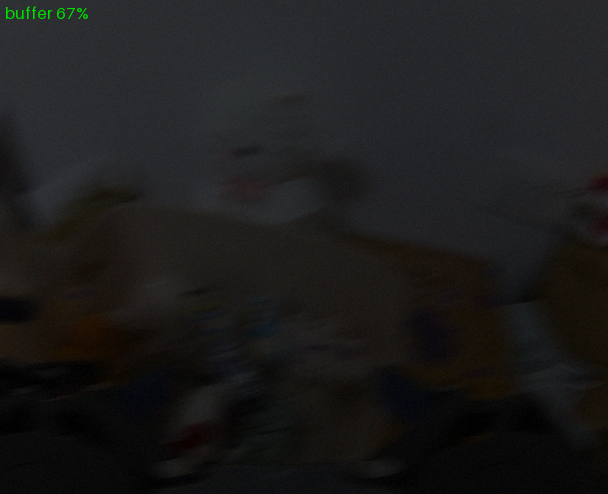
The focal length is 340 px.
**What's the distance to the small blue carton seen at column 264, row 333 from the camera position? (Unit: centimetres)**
~29.2 centimeters.

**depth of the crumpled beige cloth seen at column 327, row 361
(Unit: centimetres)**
~25.6 centimeters.

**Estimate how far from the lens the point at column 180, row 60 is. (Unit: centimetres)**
~34.4 centimeters.

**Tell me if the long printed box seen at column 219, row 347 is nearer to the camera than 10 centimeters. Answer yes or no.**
No.

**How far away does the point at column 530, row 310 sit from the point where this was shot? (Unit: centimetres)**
~39.5 centimeters.

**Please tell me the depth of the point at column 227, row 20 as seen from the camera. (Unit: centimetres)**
~31.0 centimeters.

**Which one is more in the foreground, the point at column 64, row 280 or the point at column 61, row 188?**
The point at column 64, row 280.

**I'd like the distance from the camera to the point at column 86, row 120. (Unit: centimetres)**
~40.6 centimeters.

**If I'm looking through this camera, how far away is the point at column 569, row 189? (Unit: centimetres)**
~33.6 centimeters.

